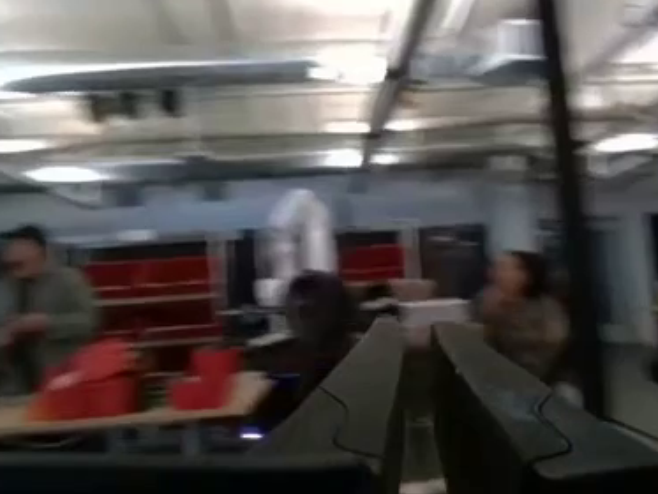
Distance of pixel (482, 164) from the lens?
Around 5.25 m
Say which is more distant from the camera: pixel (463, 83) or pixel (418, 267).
Pixel (418, 267)
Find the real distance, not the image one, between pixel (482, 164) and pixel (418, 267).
Around 1.14 m
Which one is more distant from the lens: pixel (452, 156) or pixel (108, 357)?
Pixel (452, 156)
